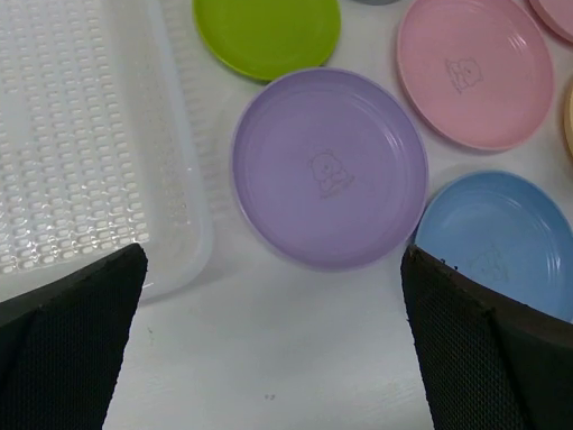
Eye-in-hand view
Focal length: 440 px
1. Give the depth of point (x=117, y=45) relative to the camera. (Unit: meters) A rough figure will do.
0.41 meters
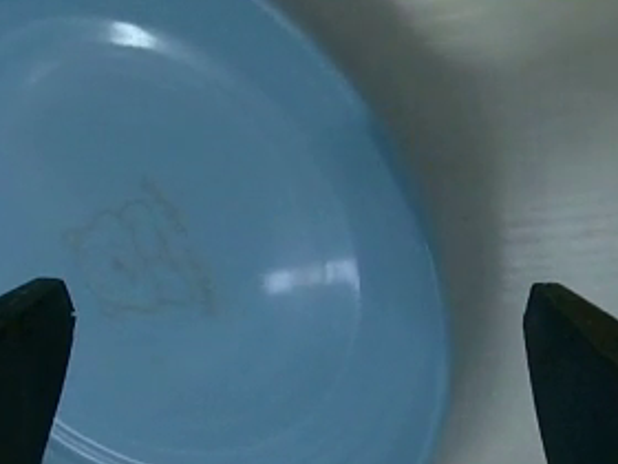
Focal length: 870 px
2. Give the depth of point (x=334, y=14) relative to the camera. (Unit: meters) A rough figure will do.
0.20 meters
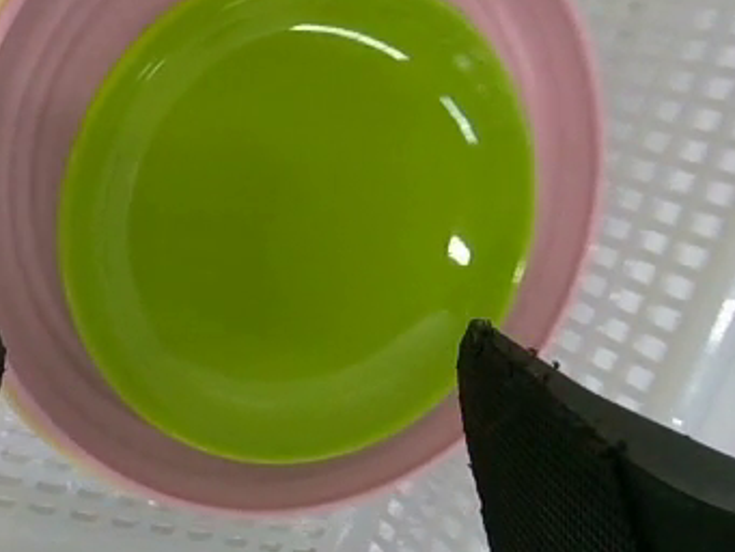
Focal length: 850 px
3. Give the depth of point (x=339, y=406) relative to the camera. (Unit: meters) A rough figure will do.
0.27 meters
